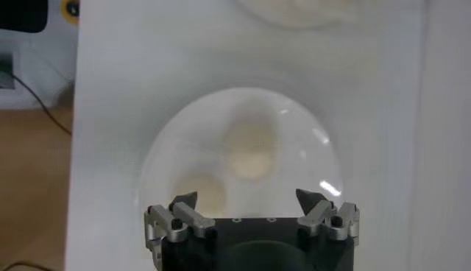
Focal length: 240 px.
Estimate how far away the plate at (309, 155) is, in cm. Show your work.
Actual size ≈ 29.5 cm
Edges: (148, 152), (334, 152)
Size in the image = 334 − 148 = 186 px
Depth = focal length × actual size / size in the image = 240 × 29.5 / 186 = 38.1 cm
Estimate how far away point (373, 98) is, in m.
0.440
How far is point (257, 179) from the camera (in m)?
0.375
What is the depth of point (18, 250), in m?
0.881
